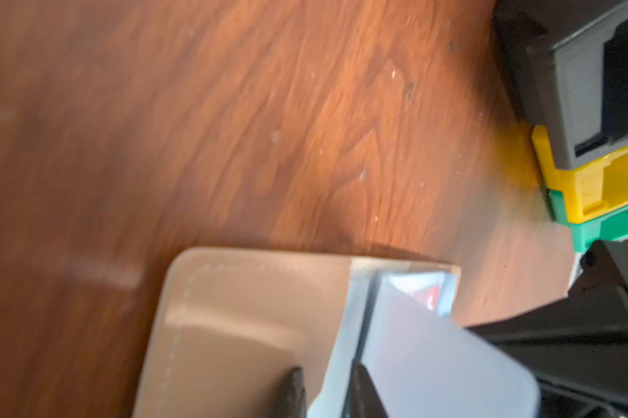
Need the left-right offset of the yellow bin at [601, 191] wrt the fingertips. [millimetres] right by 220 millimetres
How far ahead of the fingertips, along the approach axis, is the yellow bin at [601, 191] in millimetres? 179 millimetres
